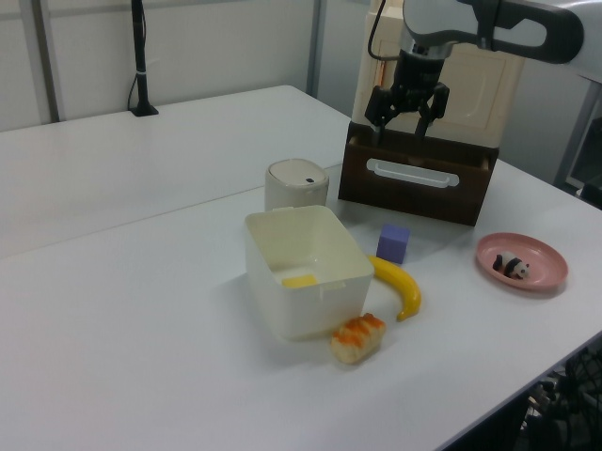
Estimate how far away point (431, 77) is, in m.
0.935
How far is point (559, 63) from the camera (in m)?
0.663
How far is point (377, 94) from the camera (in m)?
0.961
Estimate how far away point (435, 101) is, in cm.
102.7
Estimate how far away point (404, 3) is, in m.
0.780
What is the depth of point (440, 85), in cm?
100.7
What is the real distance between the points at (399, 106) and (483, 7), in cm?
28.9
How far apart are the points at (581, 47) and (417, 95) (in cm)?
36.1
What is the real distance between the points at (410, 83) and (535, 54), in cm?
28.9
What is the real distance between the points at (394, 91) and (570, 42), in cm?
35.9
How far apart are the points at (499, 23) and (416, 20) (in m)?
0.120
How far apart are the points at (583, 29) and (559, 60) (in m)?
0.040
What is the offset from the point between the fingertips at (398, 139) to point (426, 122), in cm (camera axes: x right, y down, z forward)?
4.9, -2.9, -1.0
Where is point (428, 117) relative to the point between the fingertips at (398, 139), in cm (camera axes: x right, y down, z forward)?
5.0, -3.5, -2.1
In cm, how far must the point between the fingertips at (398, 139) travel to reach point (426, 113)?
7.0
